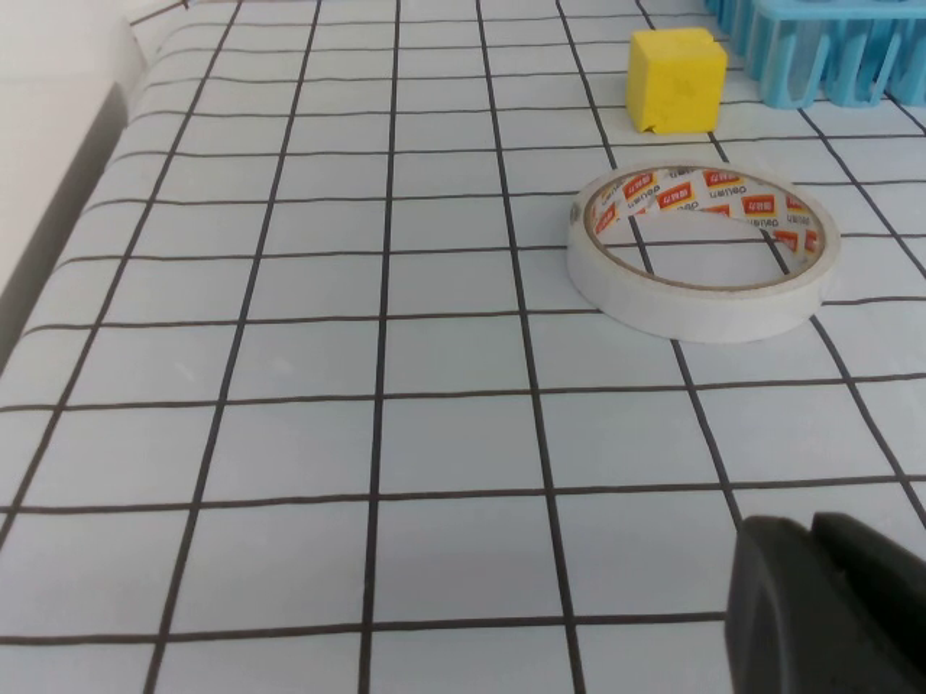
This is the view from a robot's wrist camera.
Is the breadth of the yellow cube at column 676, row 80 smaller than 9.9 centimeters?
Yes.
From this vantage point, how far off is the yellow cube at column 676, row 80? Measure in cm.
The depth is 40.6 centimeters.
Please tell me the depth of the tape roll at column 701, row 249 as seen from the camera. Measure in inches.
Close to 13.6 inches.
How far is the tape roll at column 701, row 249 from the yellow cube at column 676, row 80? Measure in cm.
Roughly 10.4 centimeters.
